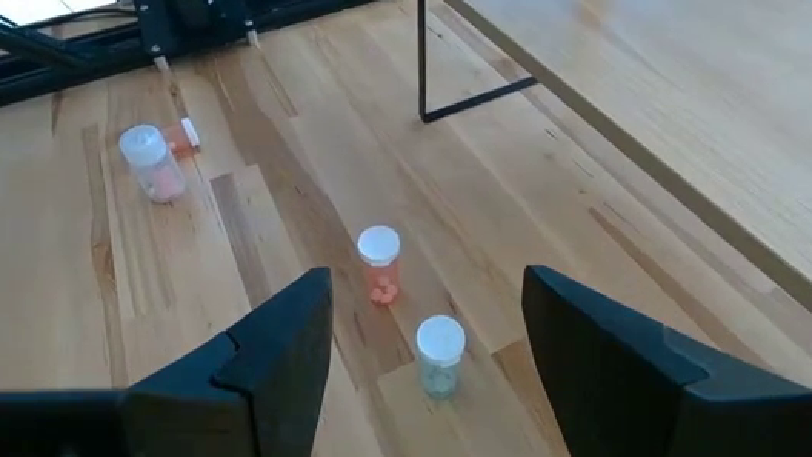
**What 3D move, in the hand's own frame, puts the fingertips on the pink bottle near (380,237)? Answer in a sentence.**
Measured from the fingertips in the gripper's own frame, the pink bottle near (380,237) lies 16 mm to the left, 77 mm down and 192 mm forward.

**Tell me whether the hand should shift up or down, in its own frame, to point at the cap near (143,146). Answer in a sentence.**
In the gripper's own frame, pointing straight at the cap near (143,146) requires the gripper to move down.

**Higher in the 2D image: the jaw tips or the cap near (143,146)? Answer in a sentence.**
In the 2D image, the cap near (143,146) appears higher than the jaw tips.

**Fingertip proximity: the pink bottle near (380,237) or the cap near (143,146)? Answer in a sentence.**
When the pink bottle near (380,237) and the cap near (143,146) are compared by distance to the fingertips, the closer is the pink bottle.

